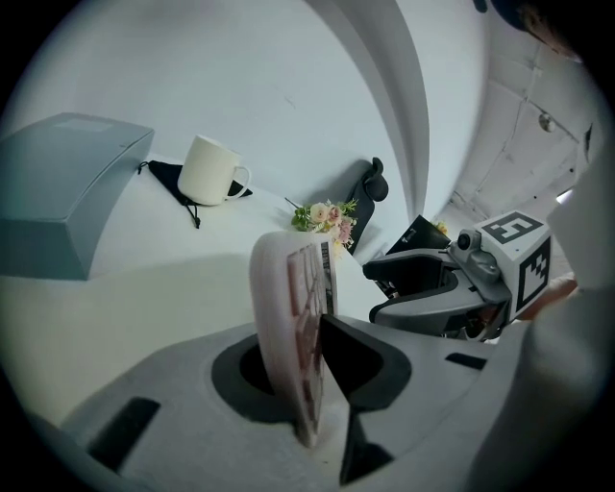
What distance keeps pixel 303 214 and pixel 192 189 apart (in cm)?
25.3

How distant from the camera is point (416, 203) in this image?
5.205 ft

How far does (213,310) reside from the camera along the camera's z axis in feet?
0.372

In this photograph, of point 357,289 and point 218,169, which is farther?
point 357,289

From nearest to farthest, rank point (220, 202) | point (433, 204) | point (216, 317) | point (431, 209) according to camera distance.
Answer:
point (216, 317)
point (220, 202)
point (433, 204)
point (431, 209)

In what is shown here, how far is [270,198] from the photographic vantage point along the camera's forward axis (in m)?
0.446

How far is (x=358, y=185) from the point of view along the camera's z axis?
58.4 centimetres

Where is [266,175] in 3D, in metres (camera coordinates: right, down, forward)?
(-0.143, -0.248, 0.476)

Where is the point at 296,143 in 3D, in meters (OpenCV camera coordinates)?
(-0.037, -0.358, 0.448)

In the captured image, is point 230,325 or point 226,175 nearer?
point 230,325

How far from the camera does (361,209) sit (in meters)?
0.759

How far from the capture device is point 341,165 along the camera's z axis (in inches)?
24.61

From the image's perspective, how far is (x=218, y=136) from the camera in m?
0.308

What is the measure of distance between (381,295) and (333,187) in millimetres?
553

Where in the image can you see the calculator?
[293,322]

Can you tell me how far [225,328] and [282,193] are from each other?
54.1cm

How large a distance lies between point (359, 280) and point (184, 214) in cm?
40.1

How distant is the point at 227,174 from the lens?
19.8cm
